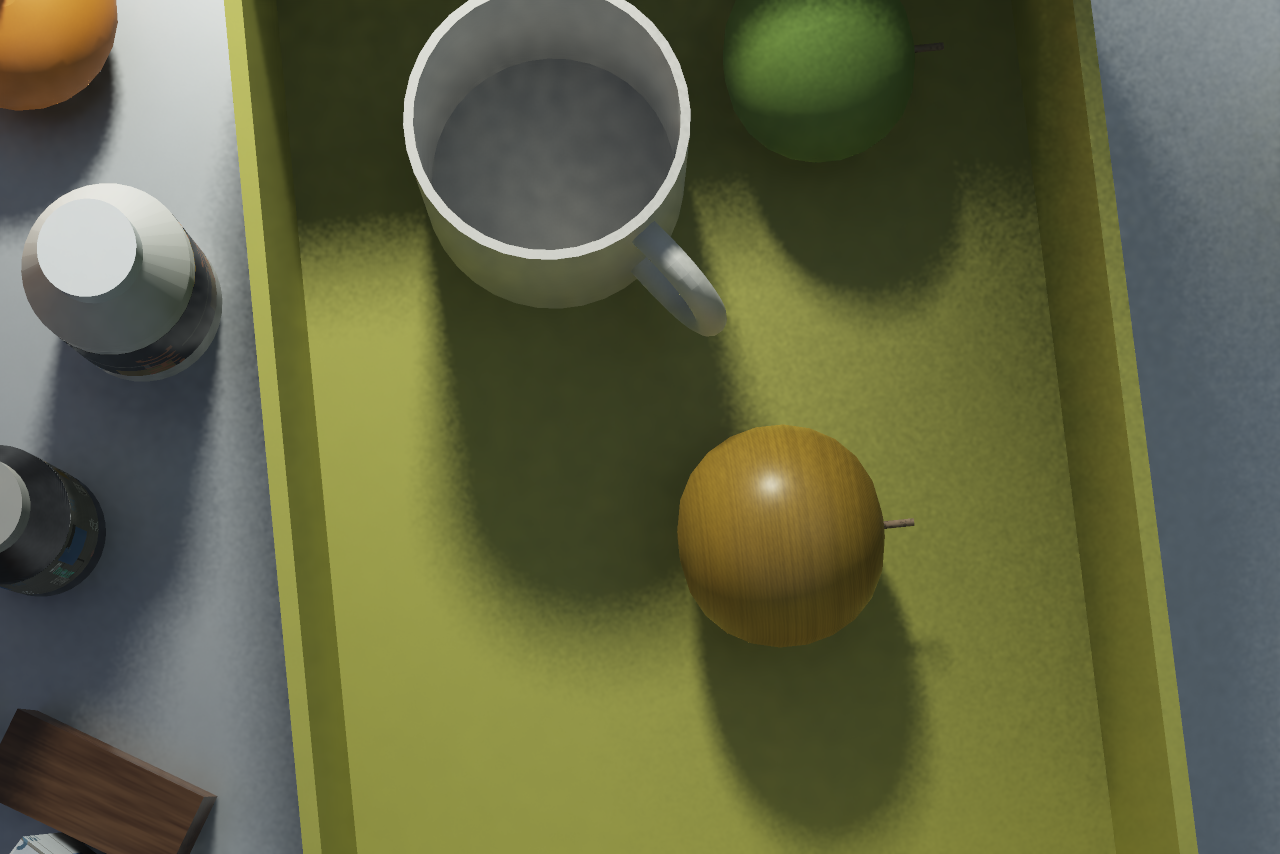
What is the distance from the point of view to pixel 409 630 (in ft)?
3.304

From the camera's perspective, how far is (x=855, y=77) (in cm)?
96.5

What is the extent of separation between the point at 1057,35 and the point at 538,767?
11.51 inches

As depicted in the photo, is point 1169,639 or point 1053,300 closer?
point 1169,639

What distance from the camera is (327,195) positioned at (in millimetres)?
1024

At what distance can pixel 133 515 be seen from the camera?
1.014m

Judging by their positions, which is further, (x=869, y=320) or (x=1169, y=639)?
(x=869, y=320)

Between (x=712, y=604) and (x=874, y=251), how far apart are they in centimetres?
14.4

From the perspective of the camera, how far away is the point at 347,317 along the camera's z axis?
3.343 feet

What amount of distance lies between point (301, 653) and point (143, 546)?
0.143m

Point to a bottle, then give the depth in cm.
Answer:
(121, 282), 91.1 cm

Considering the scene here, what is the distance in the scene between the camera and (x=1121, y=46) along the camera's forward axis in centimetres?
103.4

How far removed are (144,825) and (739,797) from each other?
0.638 ft

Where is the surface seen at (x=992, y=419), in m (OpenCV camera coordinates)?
(0.118, -0.003, 1.016)

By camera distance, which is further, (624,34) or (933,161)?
(933,161)

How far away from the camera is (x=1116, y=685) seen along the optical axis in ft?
3.165

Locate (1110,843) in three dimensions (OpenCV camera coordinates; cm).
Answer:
(15.6, 13.8, 100.1)

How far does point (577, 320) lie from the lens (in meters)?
1.019
